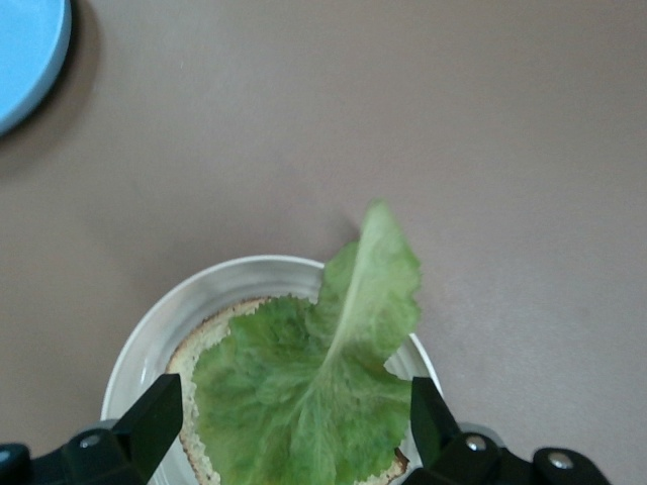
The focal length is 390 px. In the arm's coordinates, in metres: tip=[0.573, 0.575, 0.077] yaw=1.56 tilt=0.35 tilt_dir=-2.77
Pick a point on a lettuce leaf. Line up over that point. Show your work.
Lettuce leaf: pixel (299, 401)
Going straight down, the gripper lands at: (311, 378)
Offset right in the picture ≈ -0.006 m
Offset up in the picture ≈ -0.011 m
Picture right, in the arm's axes = (cos(yaw), sin(yaw)) = (cos(1.56), sin(1.56)) = (0.011, 1.000)
Picture up, in the arm's axes = (-sin(yaw), cos(yaw)) = (-1.000, 0.011)
Move = offset right * picture right + offset up * picture up = -0.006 * (0.011, 1.000) + (-0.011) * (-1.000, 0.011) = (0.011, -0.006) m
Goal = tip + move = (0.573, 0.575) + (0.011, -0.006) = (0.584, 0.569) m
Length of the move = sqrt(0.011^2 + (-0.006)^2) = 0.013 m
Lined up to begin with (within 0.02 m)? 0.013 < 0.02, so yes
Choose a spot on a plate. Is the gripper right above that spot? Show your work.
Plate: pixel (218, 287)
Going straight down, the gripper lands at: (311, 378)
Offset right in the picture ≈ -0.063 m
Offset up in the picture ≈ 0.049 m
Picture right, in the arm's axes = (cos(yaw), sin(yaw)) = (cos(1.56), sin(1.56)) = (0.011, 1.000)
Picture up, in the arm's axes = (-sin(yaw), cos(yaw)) = (-1.000, 0.011)
Move = offset right * picture right + offset up * picture up = -0.063 * (0.011, 1.000) + 0.049 * (-1.000, 0.011) = (-0.050, -0.062) m
Goal = tip + move = (0.573, 0.575) + (-0.050, -0.062) = (0.523, 0.513) m
Length of the move = sqrt((-0.050)^2 + (-0.062)^2) = 0.080 m
Lined up (within 0.02 m)? 0.080 >= 0.02, so no
